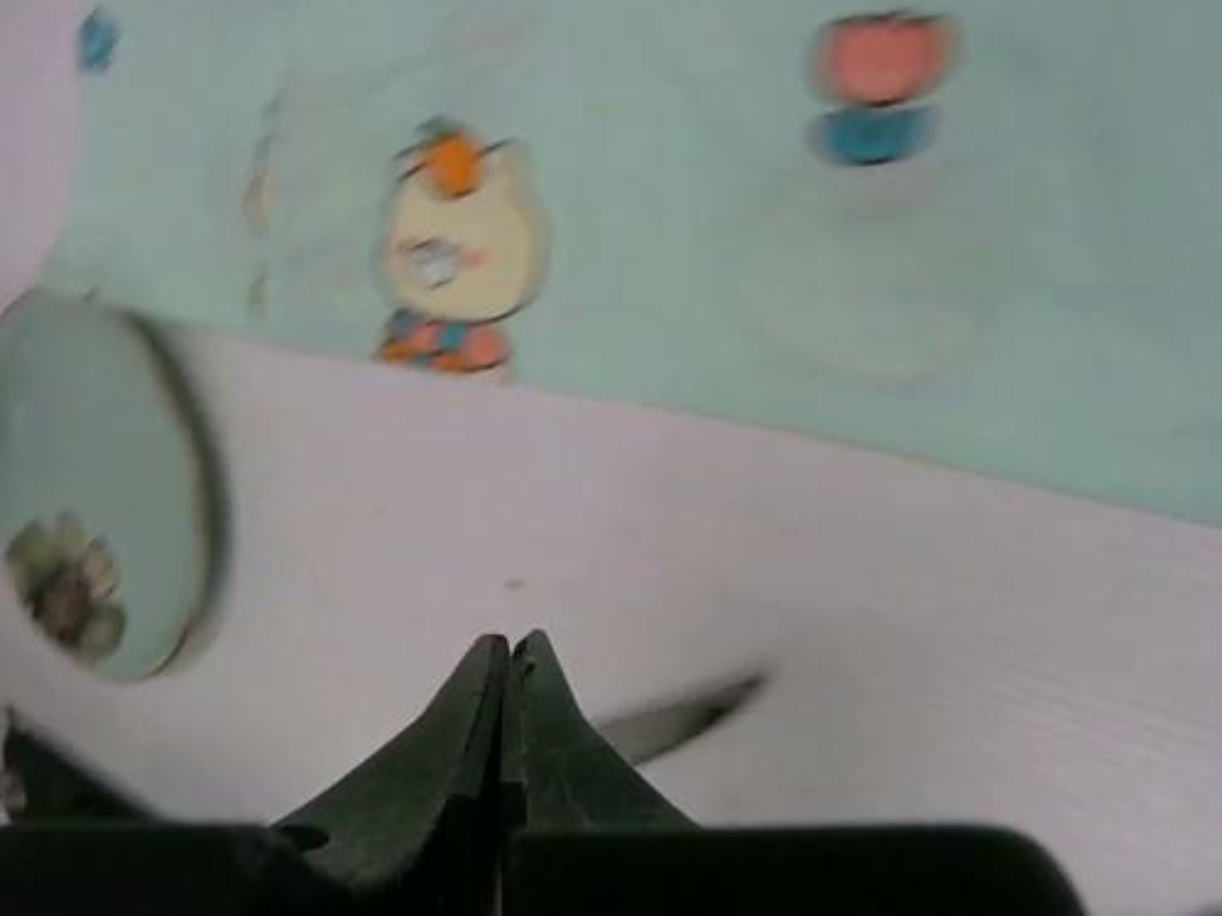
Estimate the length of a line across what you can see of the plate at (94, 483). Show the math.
True size ≈ 20.6 cm
Opposite edges: (38, 291), (151, 674)
Size in pixels = √((151 − 38)² + (674 − 291)²) = 399 px
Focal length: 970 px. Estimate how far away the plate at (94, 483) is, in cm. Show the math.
Depth = focal length × true size ÷ size in pixels = 970 × 20.6 ÷ 399 = 50.1 cm
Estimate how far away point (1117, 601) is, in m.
0.241
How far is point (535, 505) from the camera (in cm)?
34.0
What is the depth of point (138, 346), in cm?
45.2
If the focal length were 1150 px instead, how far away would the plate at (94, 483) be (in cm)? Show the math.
Depth = focal length × true size ÷ size in pixels = 1150 × 20.6 ÷ 399 = 59.4 cm
